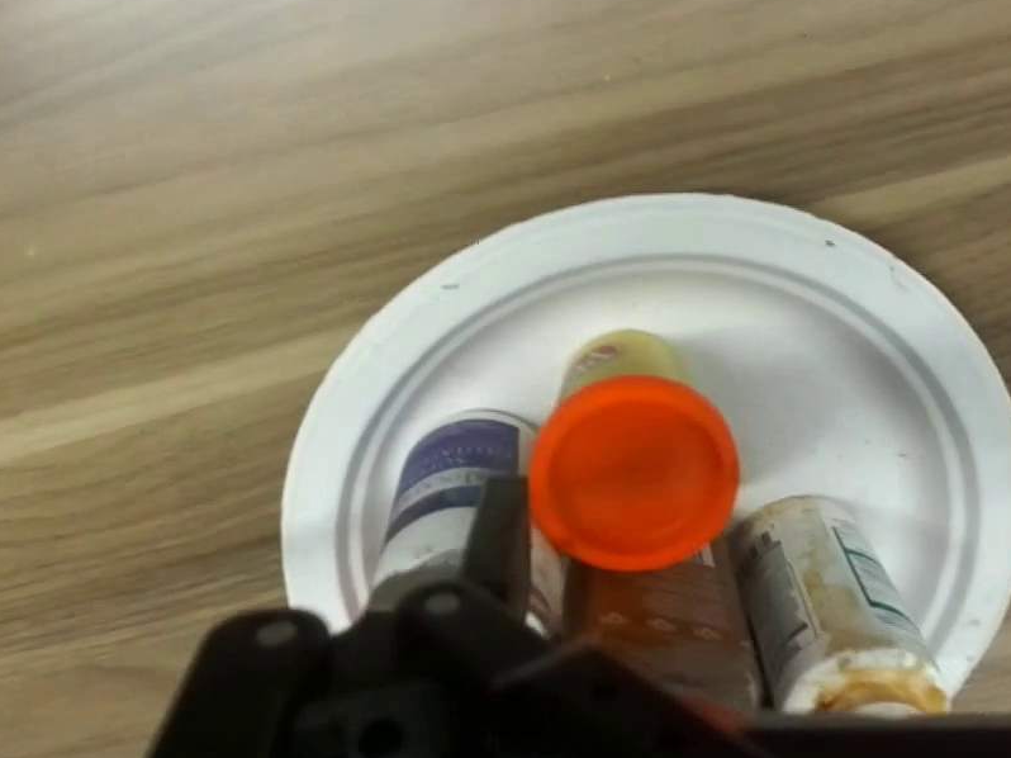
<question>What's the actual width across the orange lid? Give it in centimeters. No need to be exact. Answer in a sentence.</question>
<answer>It's about 5 cm across.</answer>
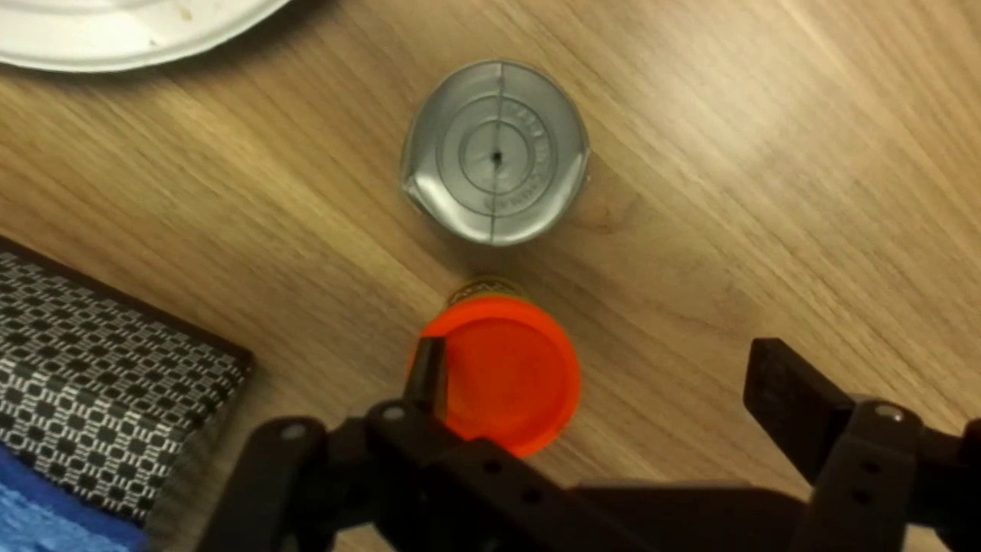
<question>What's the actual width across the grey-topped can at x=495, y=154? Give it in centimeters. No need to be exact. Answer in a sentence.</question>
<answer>It's about 4 cm across.</answer>
